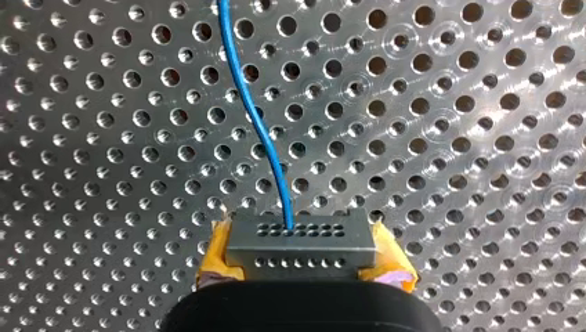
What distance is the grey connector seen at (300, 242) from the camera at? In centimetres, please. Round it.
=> Around 12 centimetres
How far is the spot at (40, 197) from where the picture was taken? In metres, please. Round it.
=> Around 0.25 metres
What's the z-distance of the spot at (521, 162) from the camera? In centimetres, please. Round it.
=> Around 21 centimetres
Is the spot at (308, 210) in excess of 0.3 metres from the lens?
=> Nope
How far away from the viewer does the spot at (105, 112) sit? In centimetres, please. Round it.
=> Around 22 centimetres
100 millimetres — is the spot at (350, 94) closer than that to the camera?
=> Nope
